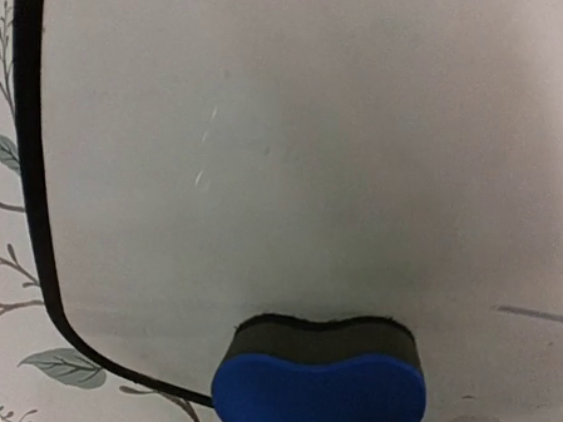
The blue eraser at pixel <321, 412> and point <514, 223> sit about 4.8 centimetres from each other.
Point <346, 352> and point <126, 183> sit about 4.8 centimetres from each other.
Point <15, 367> and point <97, 259> sit about 8.5 centimetres from each other.
Point <544, 213> and point <178, 407> sit about 12.6 centimetres from each other.
